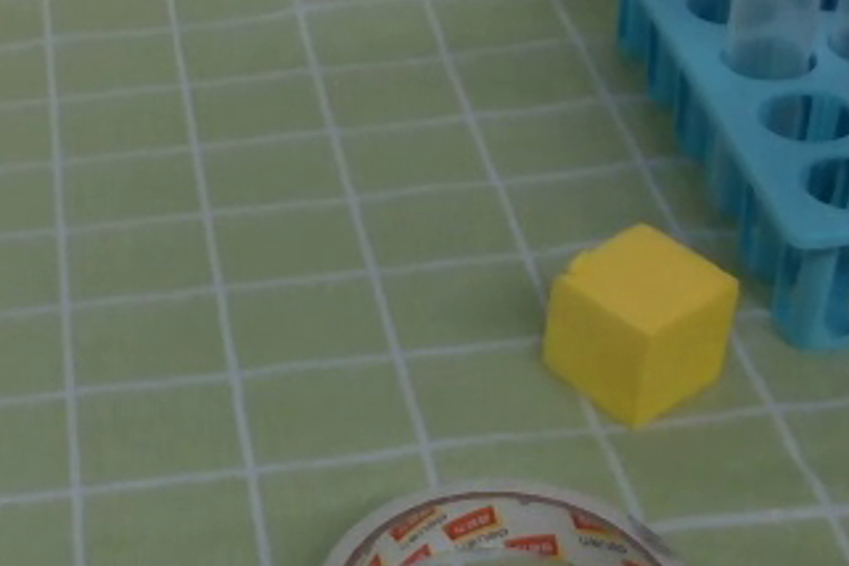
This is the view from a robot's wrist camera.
### Let's figure out how wide the yellow cube seen at x=644, y=318 is. I need it in cm.
5.8

### How far into the scene is the yellow cube seen at x=644, y=318, counting from the camera (cm)?
44.6

